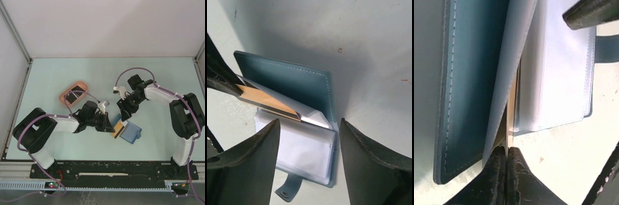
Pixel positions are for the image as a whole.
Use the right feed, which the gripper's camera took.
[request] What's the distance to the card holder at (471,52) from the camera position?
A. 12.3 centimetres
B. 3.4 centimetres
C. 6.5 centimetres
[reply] A
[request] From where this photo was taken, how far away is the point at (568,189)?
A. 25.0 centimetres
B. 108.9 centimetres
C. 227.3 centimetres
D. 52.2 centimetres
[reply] A
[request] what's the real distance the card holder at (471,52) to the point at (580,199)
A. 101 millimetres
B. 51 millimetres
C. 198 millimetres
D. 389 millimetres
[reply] C
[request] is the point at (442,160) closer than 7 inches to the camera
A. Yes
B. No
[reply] A
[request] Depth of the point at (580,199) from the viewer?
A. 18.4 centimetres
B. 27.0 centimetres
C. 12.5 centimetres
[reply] B
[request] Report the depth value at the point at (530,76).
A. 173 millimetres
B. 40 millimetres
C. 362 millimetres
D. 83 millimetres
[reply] A
